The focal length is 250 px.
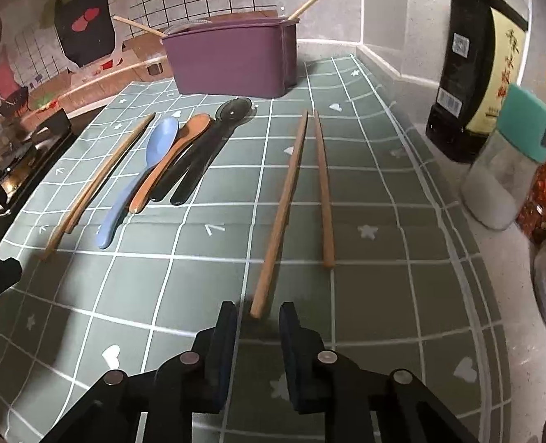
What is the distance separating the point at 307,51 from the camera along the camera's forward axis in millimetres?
377

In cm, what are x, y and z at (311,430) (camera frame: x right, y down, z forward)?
(2.0, 9.4, 8.4)

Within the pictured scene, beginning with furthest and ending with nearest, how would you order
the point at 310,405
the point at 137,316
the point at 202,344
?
the point at 137,316
the point at 202,344
the point at 310,405

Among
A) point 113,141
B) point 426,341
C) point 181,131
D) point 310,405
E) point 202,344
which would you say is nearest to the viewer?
point 310,405

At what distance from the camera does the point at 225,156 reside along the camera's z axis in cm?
22.2

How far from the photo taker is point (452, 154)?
0.696 ft

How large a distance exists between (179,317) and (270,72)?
0.286m

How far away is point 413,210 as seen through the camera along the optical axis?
0.539 feet

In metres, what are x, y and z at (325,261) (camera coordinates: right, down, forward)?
(0.030, 0.023, 0.142)

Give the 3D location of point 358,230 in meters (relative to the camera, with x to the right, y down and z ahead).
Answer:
(0.055, 0.005, 0.156)

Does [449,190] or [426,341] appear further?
[449,190]

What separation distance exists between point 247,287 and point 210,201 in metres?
0.076

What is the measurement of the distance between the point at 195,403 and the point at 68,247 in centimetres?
18.8

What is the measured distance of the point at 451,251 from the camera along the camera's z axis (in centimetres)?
13.8

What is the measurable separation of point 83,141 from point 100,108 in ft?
0.496

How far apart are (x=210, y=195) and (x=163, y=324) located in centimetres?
10.2

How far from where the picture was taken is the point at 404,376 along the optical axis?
0.200 feet

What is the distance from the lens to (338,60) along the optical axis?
0.361m

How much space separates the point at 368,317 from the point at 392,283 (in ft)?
0.085

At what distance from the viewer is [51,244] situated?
166mm

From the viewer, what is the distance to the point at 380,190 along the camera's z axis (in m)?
0.181

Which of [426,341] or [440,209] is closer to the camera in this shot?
[426,341]
